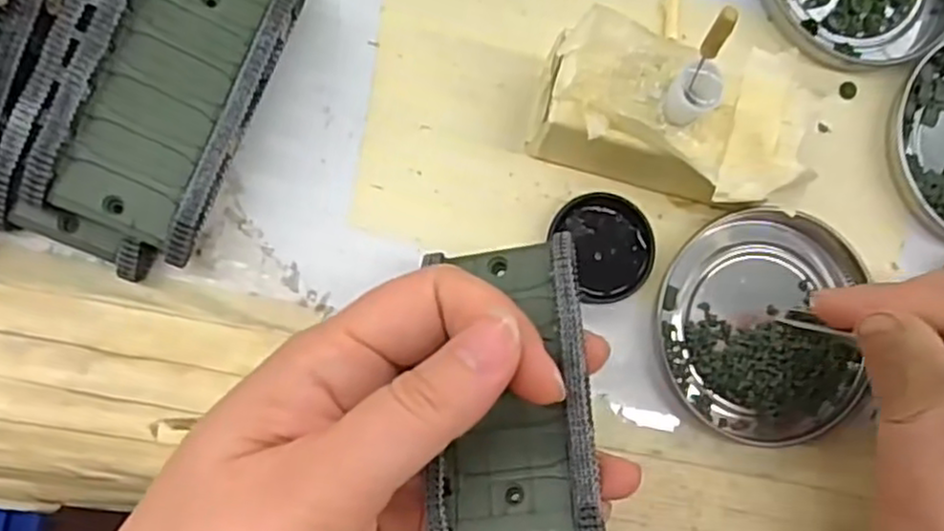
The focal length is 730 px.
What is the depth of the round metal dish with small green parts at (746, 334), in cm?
25.2
